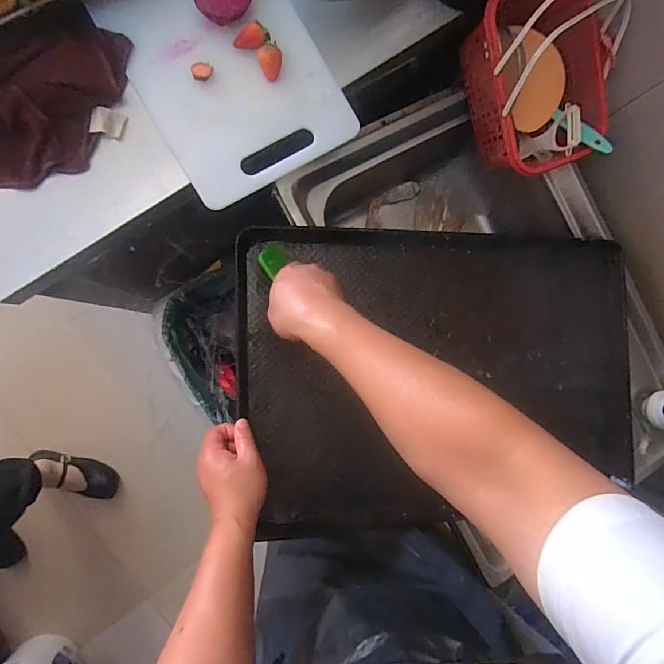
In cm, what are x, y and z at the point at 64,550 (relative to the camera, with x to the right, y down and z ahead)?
(-76.7, 62.6, 121.3)

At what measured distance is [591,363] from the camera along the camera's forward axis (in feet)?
2.171

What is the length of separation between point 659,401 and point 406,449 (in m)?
0.540

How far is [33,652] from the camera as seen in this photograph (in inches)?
43.10

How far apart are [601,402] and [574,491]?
45.7 centimetres

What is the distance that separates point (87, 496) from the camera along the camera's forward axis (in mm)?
1177

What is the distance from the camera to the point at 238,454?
496 mm

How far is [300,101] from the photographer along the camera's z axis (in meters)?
0.500

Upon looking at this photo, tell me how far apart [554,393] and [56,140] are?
0.739 meters

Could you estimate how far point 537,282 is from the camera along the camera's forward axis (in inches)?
26.01

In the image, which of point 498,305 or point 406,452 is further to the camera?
point 498,305

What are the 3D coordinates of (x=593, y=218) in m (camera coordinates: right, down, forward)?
(0.417, -0.181, 0.674)

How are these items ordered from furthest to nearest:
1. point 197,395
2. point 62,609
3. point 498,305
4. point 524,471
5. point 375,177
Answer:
point 62,609, point 197,395, point 375,177, point 498,305, point 524,471

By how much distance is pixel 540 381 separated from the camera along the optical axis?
66.0cm

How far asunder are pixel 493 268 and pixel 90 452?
1.257 meters

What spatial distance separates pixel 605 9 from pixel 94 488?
57.65 inches

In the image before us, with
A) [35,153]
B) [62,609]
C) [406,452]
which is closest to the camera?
[406,452]

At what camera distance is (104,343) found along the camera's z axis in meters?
1.328

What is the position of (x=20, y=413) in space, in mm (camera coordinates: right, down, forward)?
(-917, 239, 1247)

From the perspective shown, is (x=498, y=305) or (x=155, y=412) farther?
(x=155, y=412)

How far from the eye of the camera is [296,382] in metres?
0.584

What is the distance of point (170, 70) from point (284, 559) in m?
0.697

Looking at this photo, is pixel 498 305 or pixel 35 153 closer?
pixel 35 153
